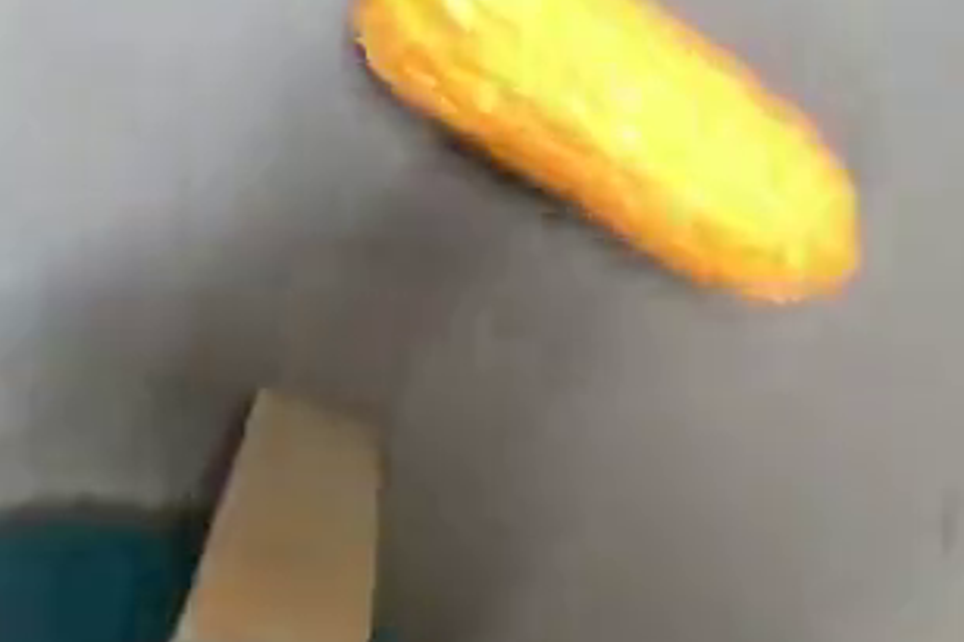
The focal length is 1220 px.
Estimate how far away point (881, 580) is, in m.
0.338
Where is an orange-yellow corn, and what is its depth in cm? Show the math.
Pixel: (499, 26)
Edge pixels: (557, 193), (669, 16)
Span in the image = √((669 - 557)² + (193 - 16)²) = 209 px
Actual span ≈ 4.4 cm
Depth = focal length · actual span / span in the image = 1220 · 4.4 / 209 = 25.7 cm
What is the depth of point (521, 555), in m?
0.333
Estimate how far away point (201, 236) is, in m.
0.302
